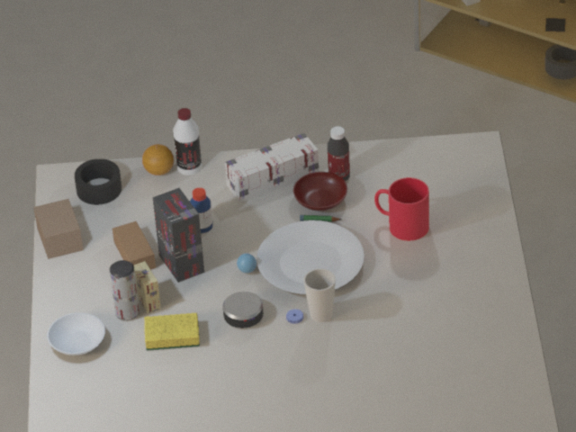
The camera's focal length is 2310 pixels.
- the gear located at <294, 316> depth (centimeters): 487
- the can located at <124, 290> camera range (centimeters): 484
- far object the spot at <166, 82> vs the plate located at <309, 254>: spot at <166, 82>
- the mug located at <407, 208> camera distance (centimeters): 498
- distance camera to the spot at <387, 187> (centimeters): 518
